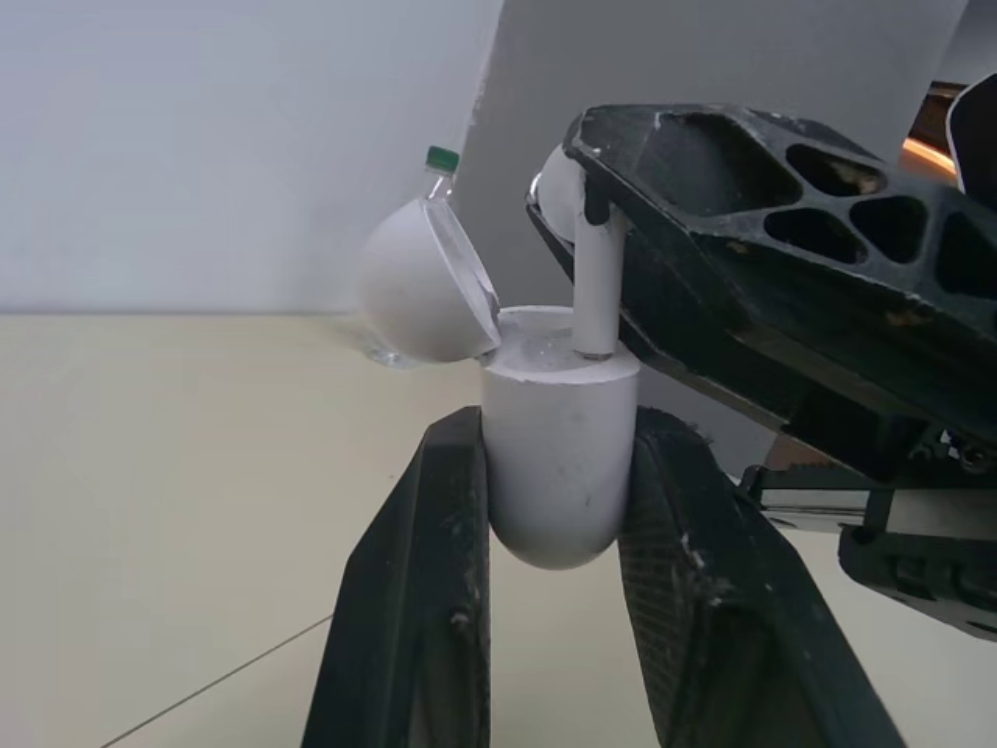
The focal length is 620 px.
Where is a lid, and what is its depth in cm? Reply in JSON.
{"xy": [418, 285], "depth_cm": 7.5}
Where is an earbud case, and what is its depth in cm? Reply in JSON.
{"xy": [558, 490], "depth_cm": 7.6}
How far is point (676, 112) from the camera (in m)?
0.068
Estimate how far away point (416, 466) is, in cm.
7.5
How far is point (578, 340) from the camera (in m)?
0.077
